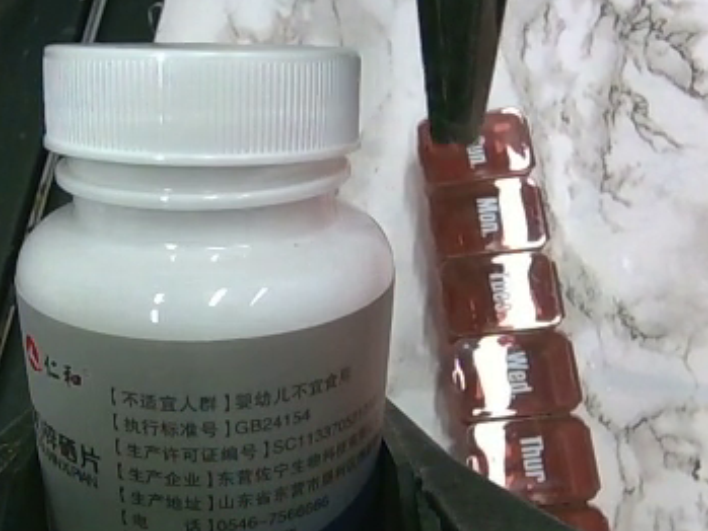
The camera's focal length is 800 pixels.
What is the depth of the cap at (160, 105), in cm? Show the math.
Physical span ≈ 3.6 cm
Opposite edges: (45, 105), (358, 105)
Span in the image = 358 - 45 = 313 px
Depth = focal length × physical span / span in the image = 800 × 3.6 / 313 = 9.2 cm
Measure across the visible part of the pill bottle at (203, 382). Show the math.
Physical span ≈ 4.6 cm
Opposite edges: (29, 381), (384, 385)
Span in the image = √((384 - 29)² + (385 - 381)²) = 355 px
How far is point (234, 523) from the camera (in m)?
0.096
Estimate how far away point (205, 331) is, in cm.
8.7
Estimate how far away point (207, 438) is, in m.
0.091
